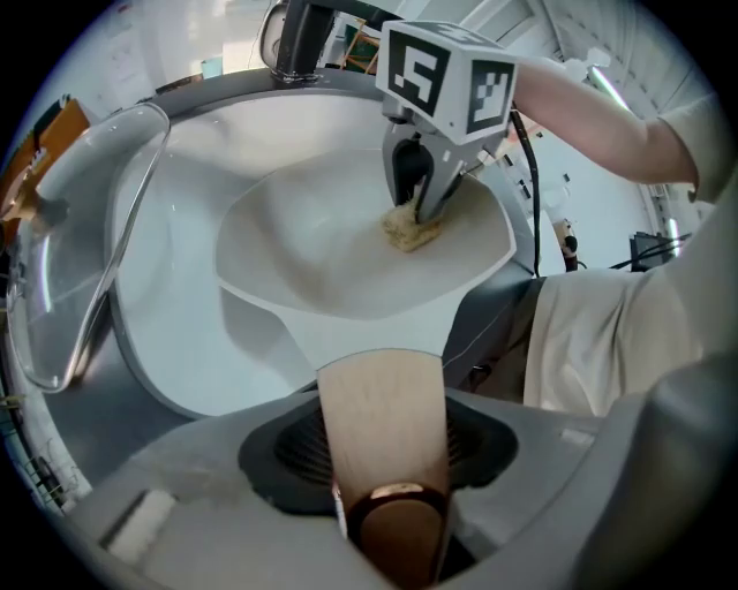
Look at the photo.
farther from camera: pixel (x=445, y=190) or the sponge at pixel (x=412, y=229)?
The sponge at pixel (x=412, y=229) lies farther out.

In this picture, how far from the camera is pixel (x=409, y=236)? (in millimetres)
I'd estimate 200mm.

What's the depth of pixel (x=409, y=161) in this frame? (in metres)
Maybe 0.172m.

